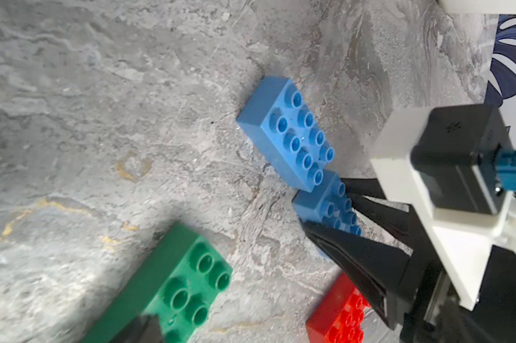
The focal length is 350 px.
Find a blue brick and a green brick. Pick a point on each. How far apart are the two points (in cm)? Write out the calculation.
Blue brick: at (276, 120), depth ≈ 18.0 cm
Green brick: at (185, 273), depth ≈ 15.2 cm
Difference in the image plane ≈ 7.3 cm
Depth difference = 18.0 − 15.2 = 2.8 cm
Total distance = √(difference in the image plane² + depth difference²) = √(7.3² + 2.8²) = 7.8 cm
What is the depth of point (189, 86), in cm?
16.2
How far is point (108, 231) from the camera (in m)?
0.143
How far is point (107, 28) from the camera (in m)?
0.131
